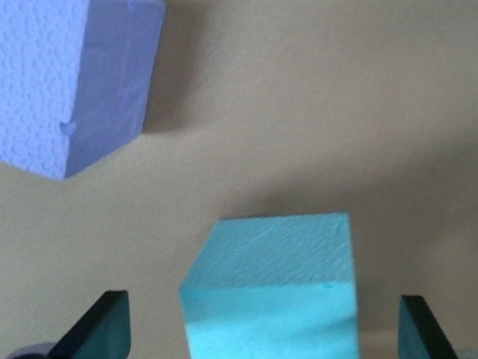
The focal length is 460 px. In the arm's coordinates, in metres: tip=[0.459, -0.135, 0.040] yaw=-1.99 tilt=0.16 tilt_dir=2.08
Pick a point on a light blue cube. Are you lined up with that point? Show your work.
Light blue cube: at (272, 318)
Spot straight below the gripper: (264, 318)
Offset right in the picture ≈ 0.004 m
Offset up in the picture ≈ 0.007 m
Picture right, in the arm's axes = (cos(yaw), sin(yaw)) = (cos(-1.99), sin(-1.99)) = (-0.407, -0.913)
Picture up, in the arm's axes = (-sin(yaw), cos(yaw)) = (0.913, -0.407)
Move = offset right × picture right + offset up × picture up = 0.004 × (-0.407, -0.913) + 0.007 × (0.913, -0.407) = (0.005, -0.007) m
New position = tip + move = (0.459, -0.135) + (0.005, -0.007) = (0.464, -0.142) m
Length of the move = √(0.005² + (-0.007)²) = 0.009 m
Lined up (within 0.02 m)? 0.009 < 0.02, so yes
